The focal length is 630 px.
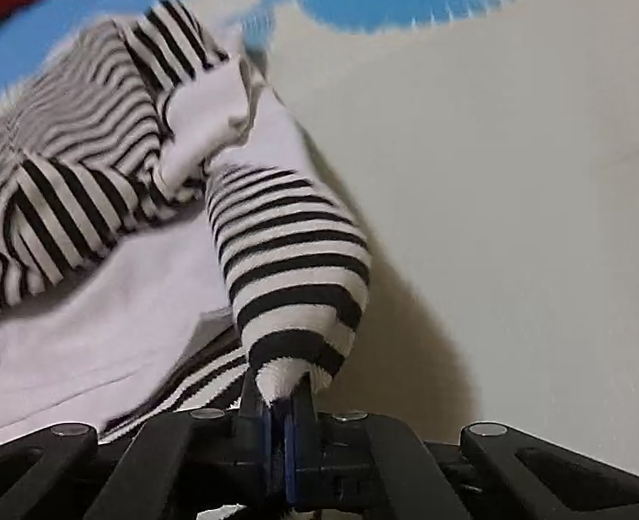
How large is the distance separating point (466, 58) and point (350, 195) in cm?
13.2

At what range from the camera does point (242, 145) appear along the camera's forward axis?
0.352 meters

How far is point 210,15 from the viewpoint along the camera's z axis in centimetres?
57.7

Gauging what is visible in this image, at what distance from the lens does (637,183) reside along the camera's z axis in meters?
0.283

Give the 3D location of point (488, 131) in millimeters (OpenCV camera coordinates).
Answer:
(96, -72, 342)

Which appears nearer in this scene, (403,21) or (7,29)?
(403,21)

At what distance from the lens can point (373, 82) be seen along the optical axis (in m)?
0.410

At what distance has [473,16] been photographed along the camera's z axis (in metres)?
0.420

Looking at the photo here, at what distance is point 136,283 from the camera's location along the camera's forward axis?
0.331 metres

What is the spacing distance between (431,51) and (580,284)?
0.707 feet

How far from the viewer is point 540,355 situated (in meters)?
0.250

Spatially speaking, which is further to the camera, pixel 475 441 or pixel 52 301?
pixel 52 301

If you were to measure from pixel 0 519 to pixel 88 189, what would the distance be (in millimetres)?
305

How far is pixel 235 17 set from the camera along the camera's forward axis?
0.553 m

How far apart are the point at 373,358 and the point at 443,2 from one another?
11.82 inches

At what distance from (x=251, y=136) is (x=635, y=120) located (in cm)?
21.6

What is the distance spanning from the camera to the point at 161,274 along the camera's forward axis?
331mm

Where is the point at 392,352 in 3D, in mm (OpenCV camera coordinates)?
(32, 41, 277)

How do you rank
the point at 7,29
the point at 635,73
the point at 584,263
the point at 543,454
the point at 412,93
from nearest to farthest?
the point at 543,454 < the point at 584,263 < the point at 635,73 < the point at 412,93 < the point at 7,29

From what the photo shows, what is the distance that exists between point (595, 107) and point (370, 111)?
0.460 ft

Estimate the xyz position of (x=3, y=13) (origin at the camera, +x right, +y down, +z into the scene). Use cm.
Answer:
(-49.9, -39.2, 86.0)

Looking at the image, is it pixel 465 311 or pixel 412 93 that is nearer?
pixel 465 311

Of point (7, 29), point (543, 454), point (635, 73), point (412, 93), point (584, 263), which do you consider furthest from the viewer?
point (7, 29)
